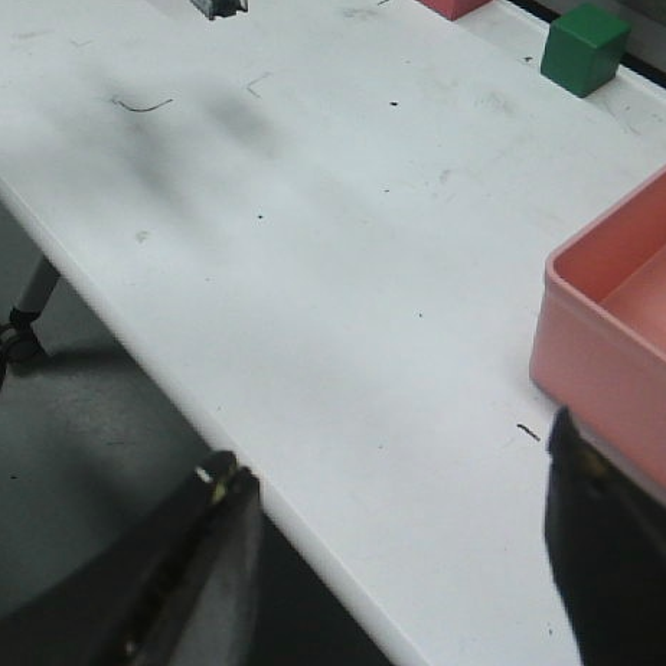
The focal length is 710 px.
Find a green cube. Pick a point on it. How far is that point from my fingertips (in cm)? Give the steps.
Where the fingertips would meet: at (403, 498), depth ≈ 11.7 cm
Green cube: at (585, 42), depth ≈ 56.9 cm
Forward = object depth - fingertip depth = 56.9 - 11.7 = 45.2 cm
Right of the fingertips ≈ 15.7 cm
Down from the fingertips ≈ -24.0 cm
Distance = sqrt(forward^2 + right^2 + down^2) = sqrt(45.2^2 + 15.7^2 + (-24.0)^2) = 53.5 cm
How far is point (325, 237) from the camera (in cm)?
50.0
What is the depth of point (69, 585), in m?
0.076
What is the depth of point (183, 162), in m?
0.536
